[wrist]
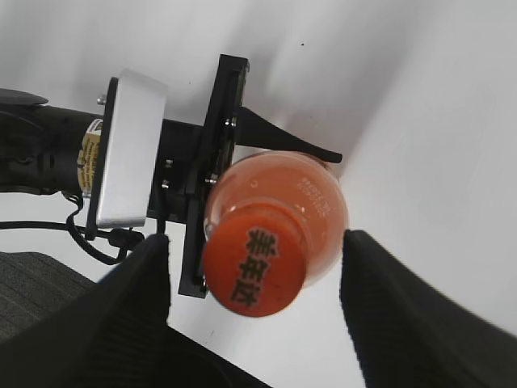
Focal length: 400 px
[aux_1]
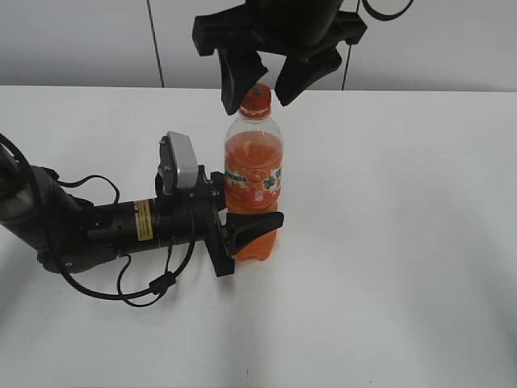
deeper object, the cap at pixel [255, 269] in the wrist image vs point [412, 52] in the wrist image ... point [412, 52] in the wrist image
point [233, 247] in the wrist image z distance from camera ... 109 millimetres
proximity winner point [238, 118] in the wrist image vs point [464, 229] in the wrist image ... point [238, 118] in the wrist image
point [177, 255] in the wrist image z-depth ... 370 millimetres
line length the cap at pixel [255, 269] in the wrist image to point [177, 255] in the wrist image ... 277 millimetres
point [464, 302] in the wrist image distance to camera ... 330 millimetres
